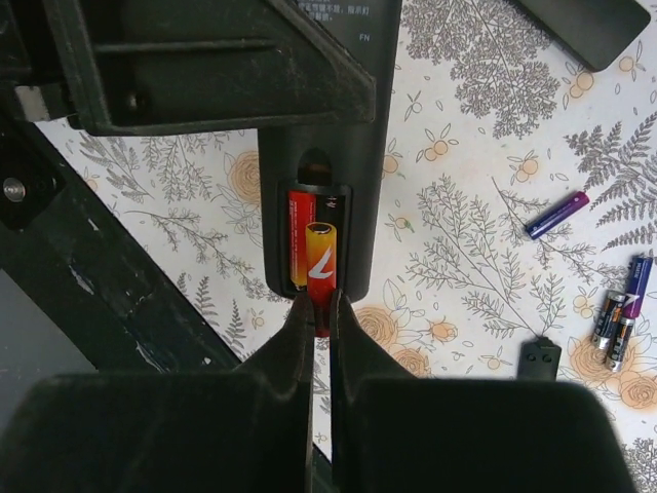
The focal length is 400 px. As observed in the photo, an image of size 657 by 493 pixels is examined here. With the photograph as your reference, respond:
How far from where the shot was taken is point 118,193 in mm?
320

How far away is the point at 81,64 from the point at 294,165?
67mm

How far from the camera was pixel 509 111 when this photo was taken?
0.26m

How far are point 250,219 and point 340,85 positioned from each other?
0.654ft

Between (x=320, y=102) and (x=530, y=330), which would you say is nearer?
(x=320, y=102)

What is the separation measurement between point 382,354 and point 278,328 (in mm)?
248

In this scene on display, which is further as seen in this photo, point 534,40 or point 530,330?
point 530,330

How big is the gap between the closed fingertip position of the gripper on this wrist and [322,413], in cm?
5.0

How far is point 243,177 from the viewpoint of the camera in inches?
11.84

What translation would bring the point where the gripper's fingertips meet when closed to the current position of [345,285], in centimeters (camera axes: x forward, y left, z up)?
(1.4, -0.8, 0.5)

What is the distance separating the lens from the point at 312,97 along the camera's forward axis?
0.404 feet

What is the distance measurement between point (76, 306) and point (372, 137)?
13.21 inches

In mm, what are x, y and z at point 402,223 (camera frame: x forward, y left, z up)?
(292, -53, 20)

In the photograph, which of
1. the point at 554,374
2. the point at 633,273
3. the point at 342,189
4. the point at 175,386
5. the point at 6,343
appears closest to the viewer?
the point at 175,386

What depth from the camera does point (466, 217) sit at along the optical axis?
28.4 centimetres

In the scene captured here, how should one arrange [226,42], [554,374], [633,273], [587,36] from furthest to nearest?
1. [554,374]
2. [633,273]
3. [587,36]
4. [226,42]

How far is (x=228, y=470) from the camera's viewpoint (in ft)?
0.10

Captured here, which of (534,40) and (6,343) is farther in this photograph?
(6,343)

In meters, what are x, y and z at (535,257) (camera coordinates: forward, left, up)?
(0.284, -0.146, -0.004)

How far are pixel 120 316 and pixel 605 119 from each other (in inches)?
15.68

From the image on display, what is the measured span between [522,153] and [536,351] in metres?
0.15

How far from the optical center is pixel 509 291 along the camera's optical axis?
0.29 m

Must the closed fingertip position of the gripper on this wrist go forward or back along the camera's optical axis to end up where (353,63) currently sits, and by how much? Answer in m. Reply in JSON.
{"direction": "back", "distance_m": 0.030}

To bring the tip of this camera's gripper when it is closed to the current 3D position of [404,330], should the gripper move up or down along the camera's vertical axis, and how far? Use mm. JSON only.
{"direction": "down", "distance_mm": 42}

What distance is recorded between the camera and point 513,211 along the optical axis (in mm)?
278

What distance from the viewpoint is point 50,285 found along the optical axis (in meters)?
0.35

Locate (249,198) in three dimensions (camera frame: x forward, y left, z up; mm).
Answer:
(305, 60, 39)
